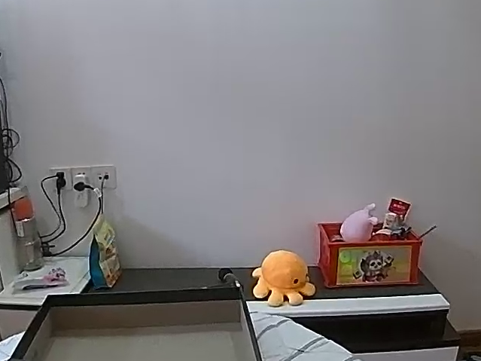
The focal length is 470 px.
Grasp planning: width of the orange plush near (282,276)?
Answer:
0.16 meters
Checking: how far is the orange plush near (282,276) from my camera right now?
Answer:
1.41 meters
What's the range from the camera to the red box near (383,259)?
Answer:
1.48 meters
